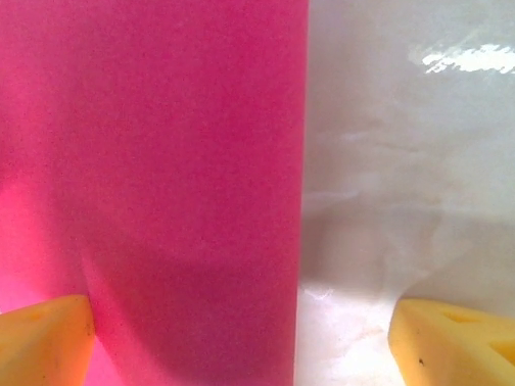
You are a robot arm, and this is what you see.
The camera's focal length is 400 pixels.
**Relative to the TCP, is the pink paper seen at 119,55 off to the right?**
no

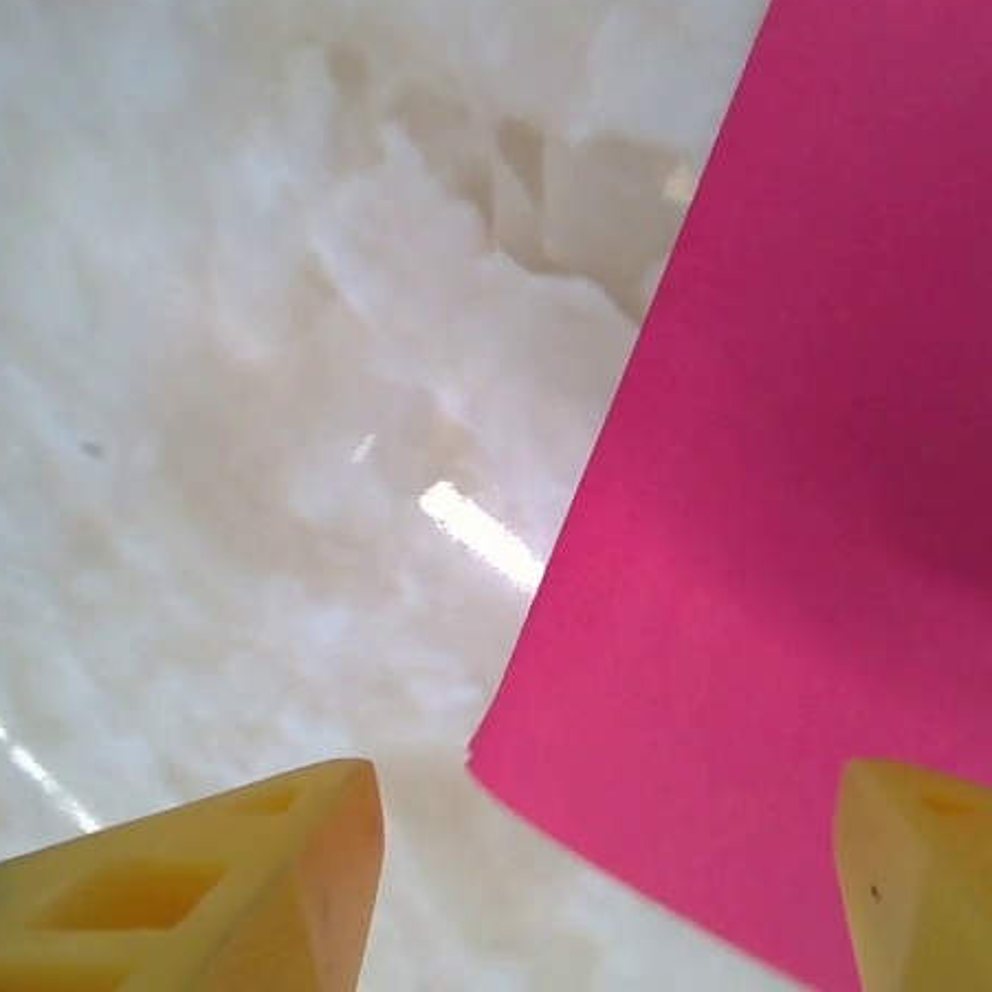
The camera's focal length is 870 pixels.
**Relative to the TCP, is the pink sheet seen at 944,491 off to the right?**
yes

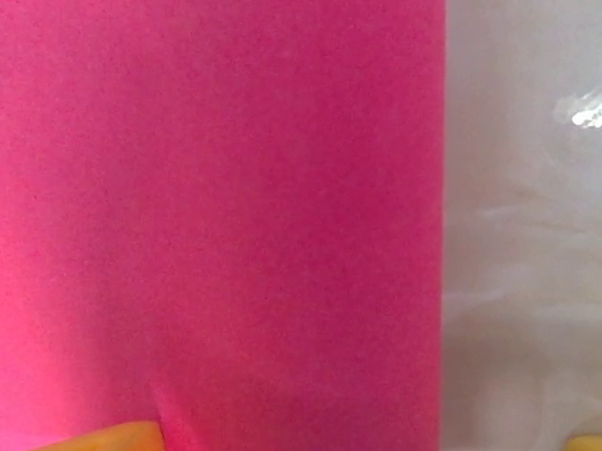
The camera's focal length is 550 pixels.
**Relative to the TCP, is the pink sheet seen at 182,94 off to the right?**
no

